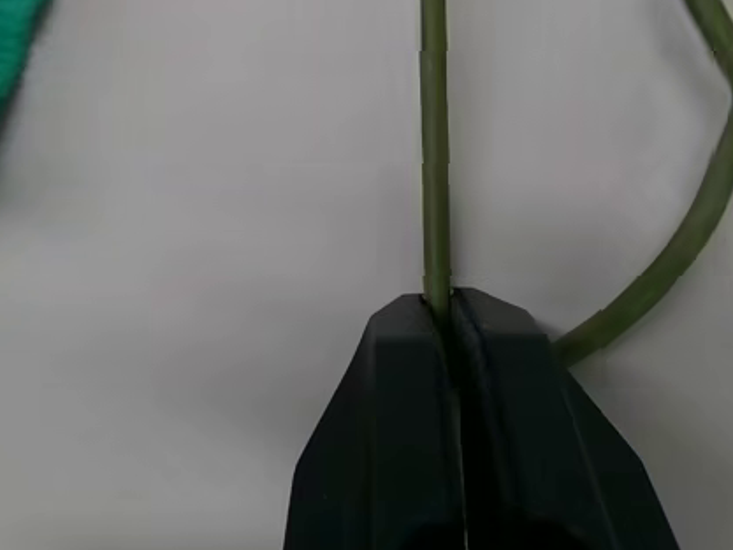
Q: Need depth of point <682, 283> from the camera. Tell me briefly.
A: The camera's distance to point <682, 283> comes out to 3.5 inches.
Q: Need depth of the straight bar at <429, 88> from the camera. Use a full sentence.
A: The camera's distance to the straight bar at <429, 88> comes out to 3.7 inches.
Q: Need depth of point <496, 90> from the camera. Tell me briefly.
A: The camera's distance to point <496, 90> comes out to 3.7 inches.
